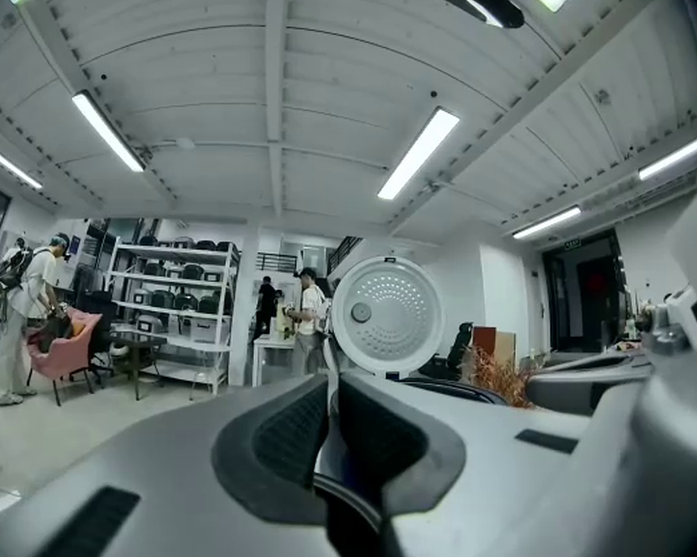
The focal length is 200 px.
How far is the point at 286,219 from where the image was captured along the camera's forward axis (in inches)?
126.00

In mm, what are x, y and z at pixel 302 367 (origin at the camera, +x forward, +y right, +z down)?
(2109, -504, 1010)

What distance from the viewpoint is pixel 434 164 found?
2155mm

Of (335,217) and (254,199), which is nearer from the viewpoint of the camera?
(254,199)

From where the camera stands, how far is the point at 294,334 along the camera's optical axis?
7.733 ft

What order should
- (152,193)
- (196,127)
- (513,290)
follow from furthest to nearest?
(513,290) > (152,193) > (196,127)

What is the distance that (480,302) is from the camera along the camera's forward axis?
301.5 cm

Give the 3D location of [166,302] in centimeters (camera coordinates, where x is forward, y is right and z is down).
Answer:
(209.6, -245.4, 33.7)

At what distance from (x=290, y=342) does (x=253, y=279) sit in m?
1.21

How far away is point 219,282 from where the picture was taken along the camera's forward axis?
230.1 cm

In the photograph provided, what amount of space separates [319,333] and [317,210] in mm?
2081

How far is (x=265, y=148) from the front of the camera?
193.4 cm

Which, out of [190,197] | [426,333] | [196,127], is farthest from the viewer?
[190,197]

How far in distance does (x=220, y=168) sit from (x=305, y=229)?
1.60 meters

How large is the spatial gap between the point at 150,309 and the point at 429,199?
407.2 cm

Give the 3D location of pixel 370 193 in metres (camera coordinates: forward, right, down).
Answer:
(2.812, 0.335, -1.248)

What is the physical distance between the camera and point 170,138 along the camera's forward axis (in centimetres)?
147.9

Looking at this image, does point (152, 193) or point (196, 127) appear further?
point (152, 193)

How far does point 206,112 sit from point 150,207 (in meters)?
2.40

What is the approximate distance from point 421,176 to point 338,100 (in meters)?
1.42

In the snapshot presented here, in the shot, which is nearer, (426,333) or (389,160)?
(426,333)

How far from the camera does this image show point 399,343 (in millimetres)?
435

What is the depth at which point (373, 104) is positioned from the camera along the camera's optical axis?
4.827ft
